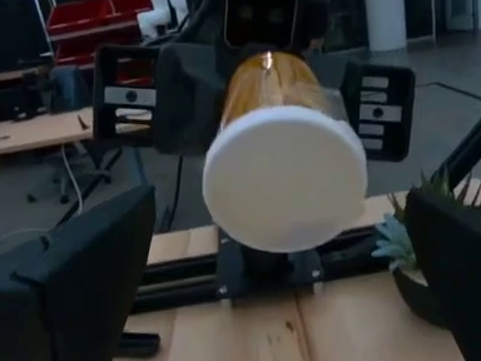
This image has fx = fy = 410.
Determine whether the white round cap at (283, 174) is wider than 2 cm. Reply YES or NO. YES
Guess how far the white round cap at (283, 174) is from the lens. 10.4 cm.
